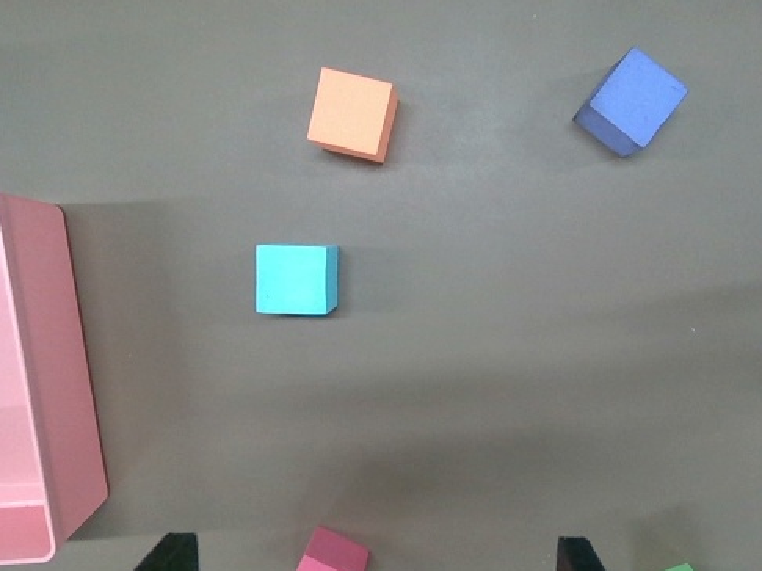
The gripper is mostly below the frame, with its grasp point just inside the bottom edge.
Query: Required end-effector translation to the orange cube?
Result: 42 mm left, then 210 mm up, then 358 mm forward
